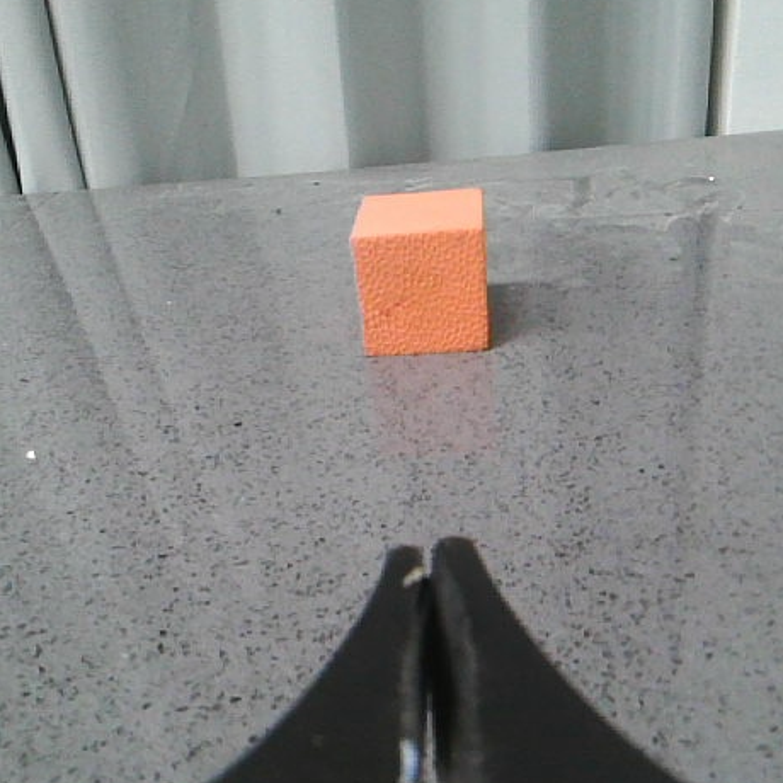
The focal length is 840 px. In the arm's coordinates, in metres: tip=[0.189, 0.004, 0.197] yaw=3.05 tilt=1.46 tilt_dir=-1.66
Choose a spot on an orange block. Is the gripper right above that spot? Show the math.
Orange block: at (419, 242)
Going straight down, the gripper lands: below the image
Offset right in the image ≈ -0.010 m
Offset up in the image ≈ 0.266 m
Image right, in the arm's axes = (cos(yaw), sin(yaw)) = (cos(3.05), sin(3.05)) = (-0.996, 0.091)
Image up, in the arm's axes = (-sin(yaw), cos(yaw)) = (-0.091, -0.996)
Move = offset right * image right + offset up * image up = -0.010 * (-0.996, 0.091) + 0.266 * (-0.091, -0.996) = (-0.014, -0.266) m
Target = tip + move = (0.189, 0.004) + (-0.014, -0.266) = (0.175, -0.262) m
Length of the move = sqrt((-0.014)^2 + (-0.266)^2) = 0.266 m
Lined up (within 0.02 m)? 0.266 >= 0.02, so no
